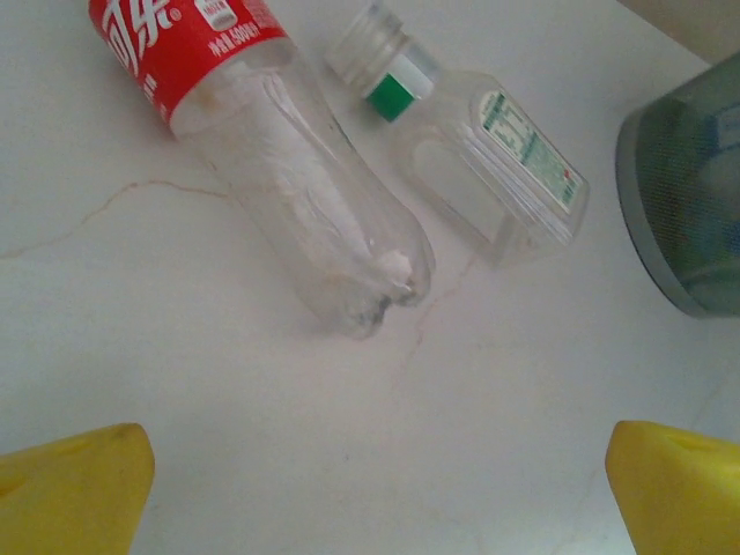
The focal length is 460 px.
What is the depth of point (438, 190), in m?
0.278
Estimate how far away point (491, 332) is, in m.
0.278
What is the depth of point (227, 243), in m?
0.206
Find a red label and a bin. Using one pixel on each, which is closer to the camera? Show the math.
Red label: pixel (199, 44), depth ~ 15.7 cm
Bin: pixel (687, 197), depth ~ 34.0 cm
Depths: 15.7 < 34.0
Closer to the camera: red label
